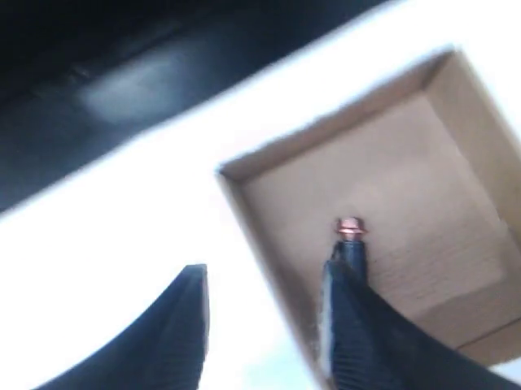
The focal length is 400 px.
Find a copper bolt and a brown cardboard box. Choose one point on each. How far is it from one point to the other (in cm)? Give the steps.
Copper bolt: at (350, 227), depth ≈ 32.4 cm
Brown cardboard box: at (418, 158), depth ≈ 32.6 cm
Gap in the image plane ≈ 7.9 cm
Depth gap = 32.6 - 32.4 = 0.2 cm
Total distance = √(gap in the image plane² + depth gap²) = √(7.9² + 0.2²) = 7.9 cm
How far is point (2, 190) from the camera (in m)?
0.384
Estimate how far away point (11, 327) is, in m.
0.349
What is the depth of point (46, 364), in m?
0.337
